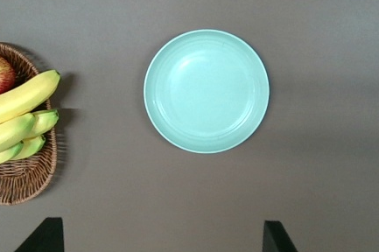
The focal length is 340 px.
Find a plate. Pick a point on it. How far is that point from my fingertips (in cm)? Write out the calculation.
Where the fingertips would meet: at (164, 239), depth ≈ 16.4 cm
Plate: at (206, 91), depth ≈ 55.8 cm
Forward = object depth − fingertip depth = 55.8 − 16.4 = 39.4 cm
Right of the fingertips ≈ 4.5 cm
Down from the fingertips ≈ -9.5 cm
Distance = √(forward² + right² + down²) = √(39.4² + 4.5² + (-9.5)²) = 40.8 cm
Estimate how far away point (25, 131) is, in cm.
50.2
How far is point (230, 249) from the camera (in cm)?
61.3
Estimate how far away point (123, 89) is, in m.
0.57
